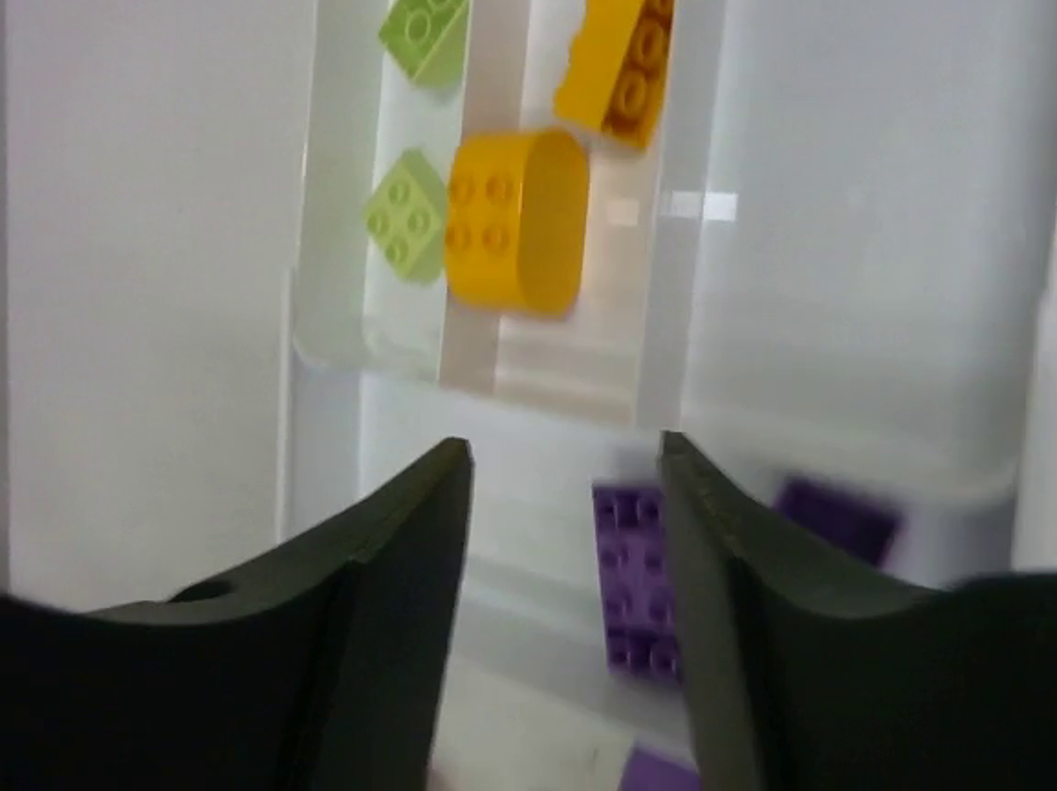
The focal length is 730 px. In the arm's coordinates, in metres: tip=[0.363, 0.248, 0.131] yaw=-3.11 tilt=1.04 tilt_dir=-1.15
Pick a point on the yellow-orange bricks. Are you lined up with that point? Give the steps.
Yellow-orange bricks: at (521, 220)
Spot straight below the gripper: (741, 426)
Gap right in the image ≈ -0.054 m
Gap up in the image ≈ 0.066 m
Image right, in the arm's axes = (cos(yaw), sin(yaw)) = (cos(-3.11), sin(-3.11)) = (-1.000, -0.032)
Image up, in the arm's axes = (-sin(yaw), cos(yaw)) = (0.032, -1.000)
Move = gap right × image right + gap up × image up = -0.054 × (-1.000, -0.032) + 0.066 × (0.032, -1.000) = (0.056, -0.064) m
Goal = tip + move = (0.363, 0.248) + (0.056, -0.064) = (0.419, 0.184) m
Length of the move = √(0.056² + (-0.064)²) = 0.085 m
Lined up (within 0.02 m)? 0.085 ≥ 0.02, so no
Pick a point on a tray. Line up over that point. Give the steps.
Tray: at (880, 189)
Spot straight below the gripper: (741, 426)
Gap right in the image ≈ 0.045 m
Gap up in the image ≈ 0.069 m
Image right, in the arm's axes = (cos(yaw), sin(yaw)) = (cos(-3.11), sin(-3.11)) = (-1.000, -0.032)
Image up, in the arm's axes = (-sin(yaw), cos(yaw)) = (0.032, -1.000)
Move = gap right × image right + gap up × image up = 0.045 × (-1.000, -0.032) + 0.069 × (0.032, -1.000) = (-0.043, -0.070) m
Goal = tip + move = (0.363, 0.248) + (-0.043, -0.070) = (0.320, 0.178) m
Length of the move = √((-0.043)² + (-0.070)²) = 0.082 m
Already lined up (within 0.02 m)? 0.082 ≥ 0.02, so no
